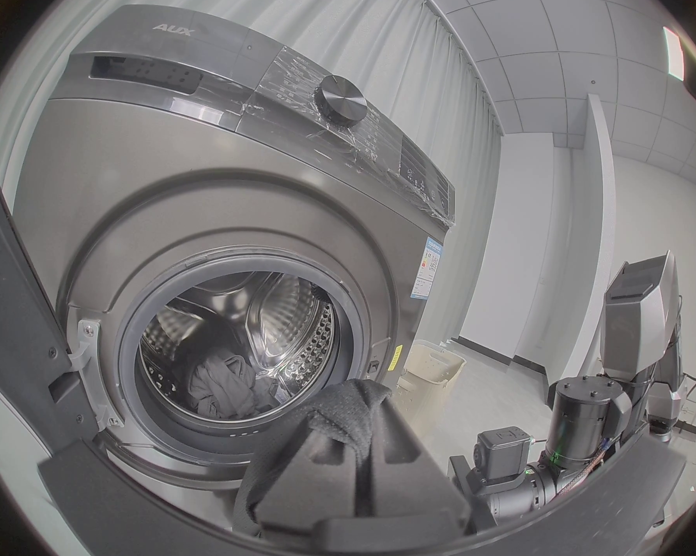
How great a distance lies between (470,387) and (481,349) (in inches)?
40.04

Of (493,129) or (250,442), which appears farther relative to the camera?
(493,129)

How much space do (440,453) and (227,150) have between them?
1051 millimetres

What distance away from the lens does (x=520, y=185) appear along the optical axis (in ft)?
5.867

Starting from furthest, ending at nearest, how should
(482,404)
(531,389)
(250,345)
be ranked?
1. (531,389)
2. (482,404)
3. (250,345)

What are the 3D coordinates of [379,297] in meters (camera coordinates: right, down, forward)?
(0.047, 0.030, 0.305)

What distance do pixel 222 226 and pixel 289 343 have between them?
1.587ft

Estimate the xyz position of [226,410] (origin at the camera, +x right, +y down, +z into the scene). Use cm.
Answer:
(-21.6, 23.3, 28.7)

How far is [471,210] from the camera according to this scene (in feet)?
5.338

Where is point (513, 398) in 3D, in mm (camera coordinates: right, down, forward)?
(1227, 902, 1085)

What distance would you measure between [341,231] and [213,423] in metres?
0.362

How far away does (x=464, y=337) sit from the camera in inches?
84.07

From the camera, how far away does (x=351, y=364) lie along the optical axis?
307 millimetres

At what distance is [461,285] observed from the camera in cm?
185.5

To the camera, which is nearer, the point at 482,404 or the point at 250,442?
the point at 250,442

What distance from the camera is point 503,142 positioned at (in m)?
1.905

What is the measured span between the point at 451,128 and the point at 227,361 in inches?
72.30

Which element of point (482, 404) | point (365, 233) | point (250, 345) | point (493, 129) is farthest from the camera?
point (493, 129)

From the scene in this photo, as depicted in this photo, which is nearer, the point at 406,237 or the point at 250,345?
the point at 406,237

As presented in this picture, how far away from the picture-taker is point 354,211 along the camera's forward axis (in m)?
0.231

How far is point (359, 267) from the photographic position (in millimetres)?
268

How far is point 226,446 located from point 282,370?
0.313 m

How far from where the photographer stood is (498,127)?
73.88 inches
